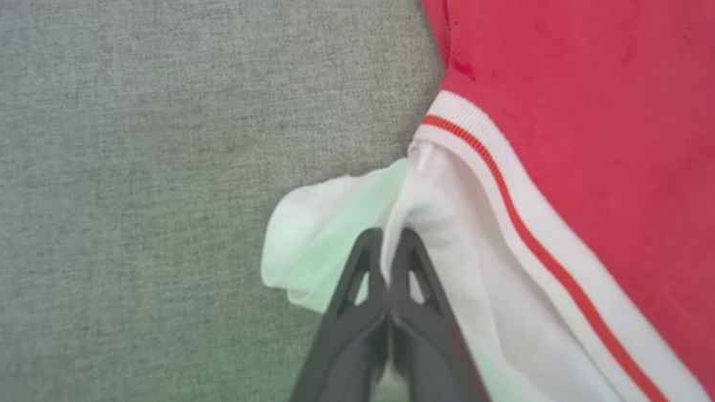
> Tell me the distance between the camera and the surface at x=711, y=56. Use centimetres.
15.0
> What depth does the camera see the surface at x=94, y=326 at? Use centimetres.
13.7
> Using depth, how far is the surface at x=172, y=179 from the surface at x=94, y=326? Use centimetres.
4.5
> Range to the surface at x=642, y=265? Use centimetres.
13.5
> Estimate the real-world distance between the surface at x=22, y=133 and the surface at x=556, y=245. Use centimetres.
16.2
